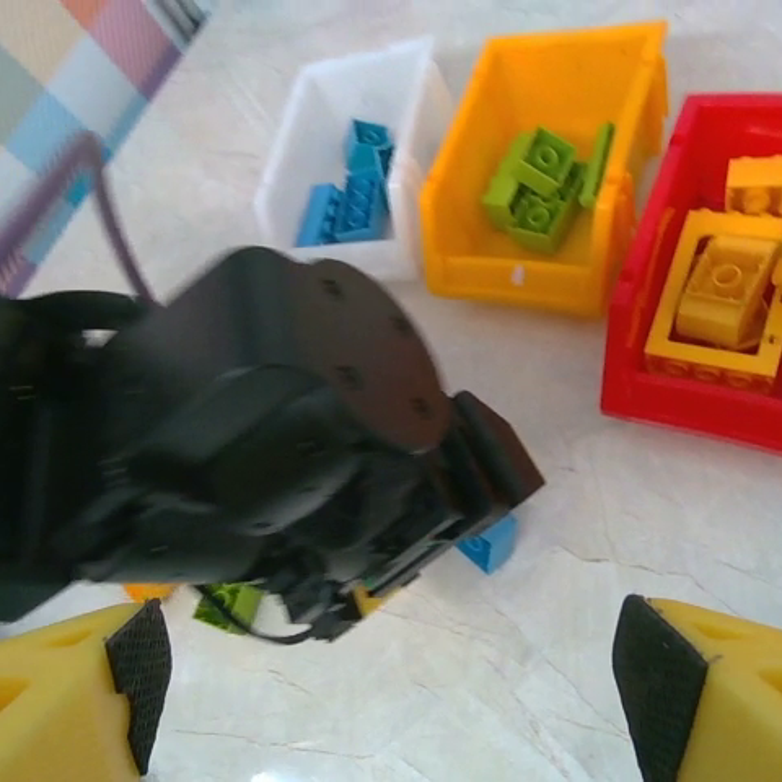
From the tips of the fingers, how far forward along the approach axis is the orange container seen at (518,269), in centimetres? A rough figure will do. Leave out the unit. 32
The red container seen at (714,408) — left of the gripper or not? nope
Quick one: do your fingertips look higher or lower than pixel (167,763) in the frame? higher
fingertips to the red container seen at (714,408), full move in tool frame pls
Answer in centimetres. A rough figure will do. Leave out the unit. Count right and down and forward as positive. [16, 7, 21]
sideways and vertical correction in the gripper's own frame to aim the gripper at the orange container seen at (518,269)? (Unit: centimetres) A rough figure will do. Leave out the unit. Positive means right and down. [8, 3]
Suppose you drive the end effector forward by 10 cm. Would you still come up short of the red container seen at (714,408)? yep
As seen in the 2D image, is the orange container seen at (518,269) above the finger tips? yep
